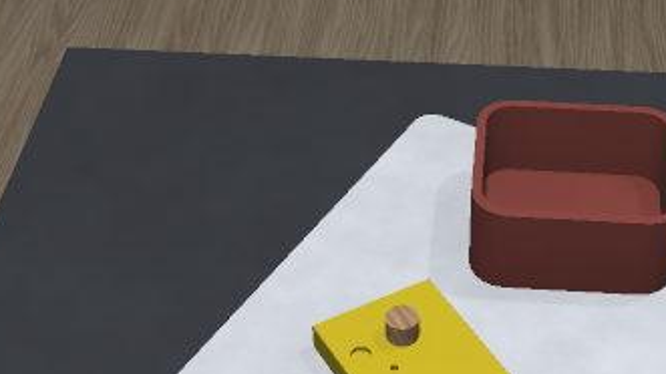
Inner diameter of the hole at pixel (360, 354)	1.1 cm
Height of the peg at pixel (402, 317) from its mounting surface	1.4 cm
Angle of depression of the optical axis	40 deg
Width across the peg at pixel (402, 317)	1.8 cm
